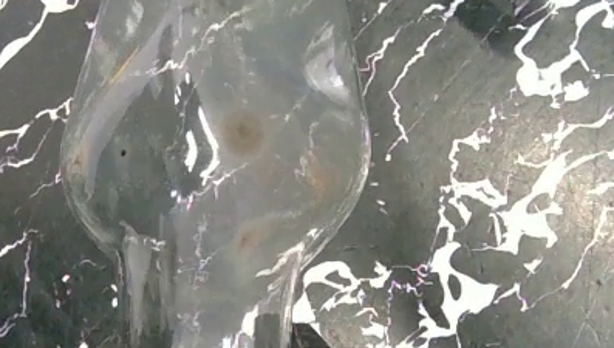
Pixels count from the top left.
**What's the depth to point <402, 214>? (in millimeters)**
About 267 millimeters.

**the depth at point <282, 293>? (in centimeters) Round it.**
12 centimeters.

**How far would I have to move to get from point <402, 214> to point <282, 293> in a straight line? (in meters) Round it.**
Around 0.15 meters, point to point.

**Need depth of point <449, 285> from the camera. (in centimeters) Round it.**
That's 26 centimeters.

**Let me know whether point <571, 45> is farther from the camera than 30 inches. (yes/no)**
no

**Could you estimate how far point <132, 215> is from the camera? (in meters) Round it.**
About 0.11 meters.

